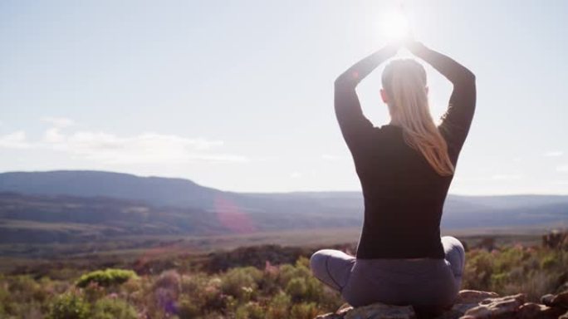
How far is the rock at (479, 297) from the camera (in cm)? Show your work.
Edges: (457, 296), (498, 296)
Actual span ≈ 33.0 cm
Span in pixels = 498 - 457 = 41 px
Focal length ≈ 540 px
Depth = focal length · actual span / span in pixels = 540 · 33.0 / 41 = 434.6 cm
